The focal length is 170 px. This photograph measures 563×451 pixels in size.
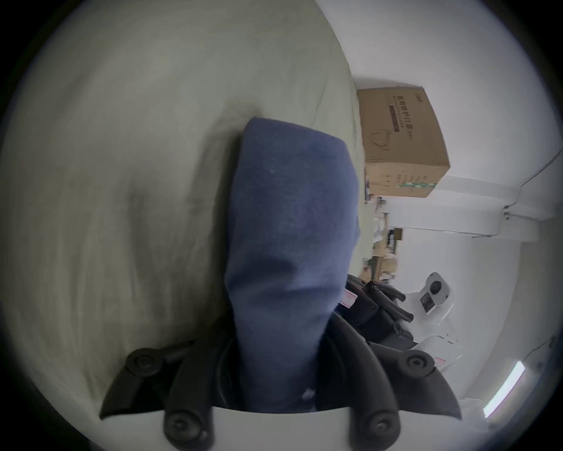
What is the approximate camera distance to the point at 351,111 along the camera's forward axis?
39.2cm

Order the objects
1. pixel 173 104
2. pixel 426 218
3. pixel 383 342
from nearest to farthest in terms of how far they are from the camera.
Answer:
pixel 173 104, pixel 383 342, pixel 426 218

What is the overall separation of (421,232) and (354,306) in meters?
3.298

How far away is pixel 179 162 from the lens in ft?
0.173

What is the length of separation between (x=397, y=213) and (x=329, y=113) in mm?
3146

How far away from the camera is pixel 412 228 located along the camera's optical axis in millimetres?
2426

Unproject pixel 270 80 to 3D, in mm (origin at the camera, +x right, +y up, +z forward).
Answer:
(-8, 98, 84)

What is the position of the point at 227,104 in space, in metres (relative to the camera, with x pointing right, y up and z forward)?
(-0.026, 0.059, 0.064)

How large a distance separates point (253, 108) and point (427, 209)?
11.569 ft

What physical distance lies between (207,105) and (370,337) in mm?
205

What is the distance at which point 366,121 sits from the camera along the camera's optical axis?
2.500ft

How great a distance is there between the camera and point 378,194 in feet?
3.686

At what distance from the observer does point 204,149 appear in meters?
0.061

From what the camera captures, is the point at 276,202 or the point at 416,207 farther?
the point at 416,207

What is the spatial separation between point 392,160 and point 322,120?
752 mm

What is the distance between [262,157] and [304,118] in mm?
99

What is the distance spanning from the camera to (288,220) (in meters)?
0.067

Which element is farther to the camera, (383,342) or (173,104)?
(383,342)

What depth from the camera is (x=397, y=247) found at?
2.533 metres

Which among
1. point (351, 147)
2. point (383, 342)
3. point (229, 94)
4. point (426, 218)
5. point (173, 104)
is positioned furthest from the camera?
point (426, 218)

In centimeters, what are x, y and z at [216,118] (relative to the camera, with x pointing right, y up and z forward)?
(-2.9, 4.8, 6.1)

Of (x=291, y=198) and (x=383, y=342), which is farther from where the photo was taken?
(x=383, y=342)

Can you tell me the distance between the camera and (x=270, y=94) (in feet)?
0.292
